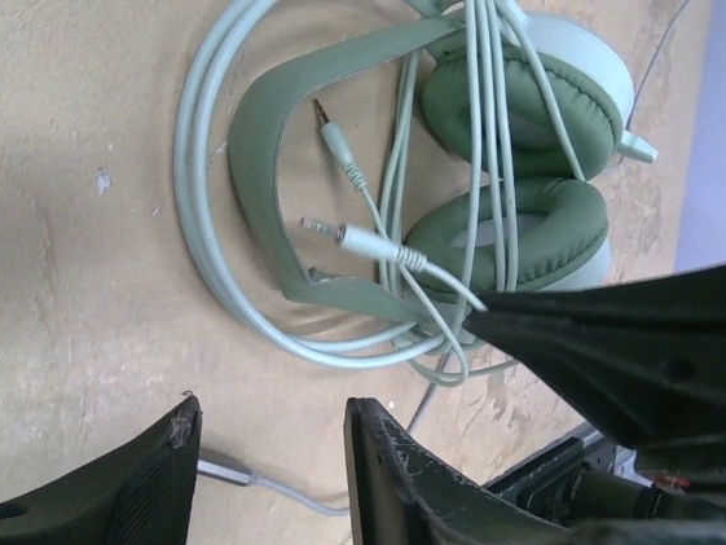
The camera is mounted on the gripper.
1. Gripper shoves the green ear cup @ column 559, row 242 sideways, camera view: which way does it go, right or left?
right
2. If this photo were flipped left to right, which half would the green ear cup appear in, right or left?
left
